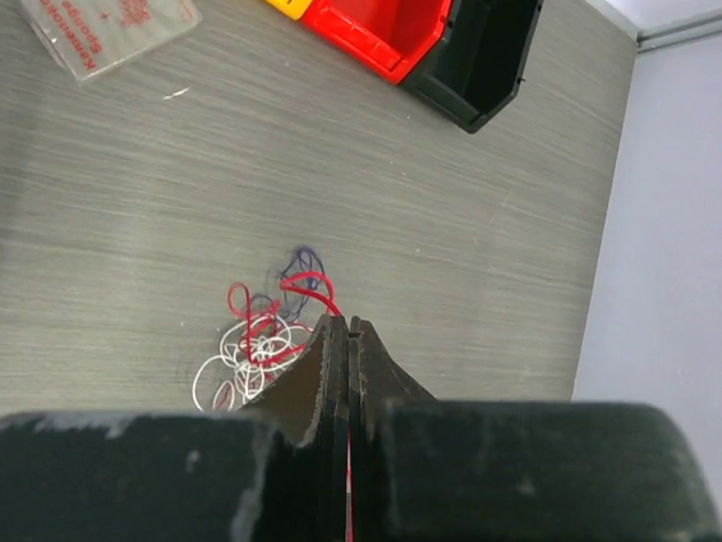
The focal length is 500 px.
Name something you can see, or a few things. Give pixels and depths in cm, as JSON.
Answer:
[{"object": "red plastic bin", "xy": [395, 8], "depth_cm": 54.3}]

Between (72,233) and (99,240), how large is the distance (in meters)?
0.020

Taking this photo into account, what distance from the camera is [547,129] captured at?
0.706 metres

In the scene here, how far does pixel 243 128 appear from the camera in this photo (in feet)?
1.529

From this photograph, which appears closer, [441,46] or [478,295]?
[441,46]

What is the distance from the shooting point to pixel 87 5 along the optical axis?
365 millimetres

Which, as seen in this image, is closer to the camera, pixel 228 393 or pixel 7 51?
pixel 7 51

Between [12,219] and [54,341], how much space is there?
0.101 metres

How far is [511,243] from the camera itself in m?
0.689

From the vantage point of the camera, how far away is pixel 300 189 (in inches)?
19.87

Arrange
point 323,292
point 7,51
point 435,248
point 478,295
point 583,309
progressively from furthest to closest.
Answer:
point 583,309 → point 478,295 → point 435,248 → point 323,292 → point 7,51

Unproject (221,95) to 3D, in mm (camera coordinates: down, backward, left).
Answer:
(-159, -452, 126)

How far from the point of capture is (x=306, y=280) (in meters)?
0.519

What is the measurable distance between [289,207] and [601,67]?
57.2cm

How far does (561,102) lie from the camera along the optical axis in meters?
0.718

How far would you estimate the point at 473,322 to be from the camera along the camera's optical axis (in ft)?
2.174

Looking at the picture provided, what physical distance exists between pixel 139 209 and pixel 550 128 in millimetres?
559

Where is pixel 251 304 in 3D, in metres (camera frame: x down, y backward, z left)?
(0.033, -0.489, 0.107)
